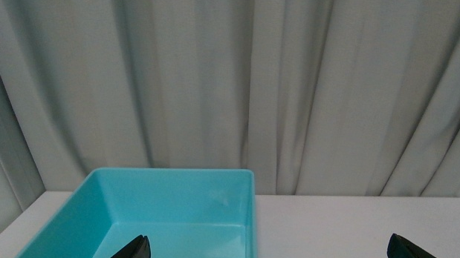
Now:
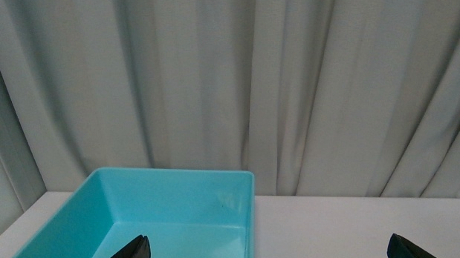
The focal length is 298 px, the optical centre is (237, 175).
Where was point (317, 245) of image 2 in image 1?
[317, 244]
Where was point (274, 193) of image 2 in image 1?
[274, 192]
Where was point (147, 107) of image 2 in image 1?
[146, 106]
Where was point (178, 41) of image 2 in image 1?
[178, 40]
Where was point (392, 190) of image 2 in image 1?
[392, 189]
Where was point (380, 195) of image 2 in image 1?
[380, 194]
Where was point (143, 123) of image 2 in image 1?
[142, 122]
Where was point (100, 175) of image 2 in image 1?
[99, 175]
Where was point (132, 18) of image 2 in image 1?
[131, 17]
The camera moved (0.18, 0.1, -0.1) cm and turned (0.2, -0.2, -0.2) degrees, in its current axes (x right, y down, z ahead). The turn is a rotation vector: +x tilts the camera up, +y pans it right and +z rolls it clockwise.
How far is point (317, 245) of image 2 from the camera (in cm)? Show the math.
Same point in image 1: (317, 244)
Lens distortion: small
With the camera's turn undone = (317, 244) rotated by (-0.2, 0.2, 0.2) degrees = (318, 245)
Disparity in x = 318 − 317 = 1 px, too small to triangulate
Depth ≈ 45.7 cm
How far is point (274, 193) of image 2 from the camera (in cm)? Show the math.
Same point in image 1: (274, 192)
Lens distortion: small
With the camera's turn undone = (274, 192) rotated by (-0.2, 0.2, 0.2) degrees = (275, 193)
Disparity in x = 275 − 274 = 1 px, too small to triangulate
Depth ≈ 55.8 cm
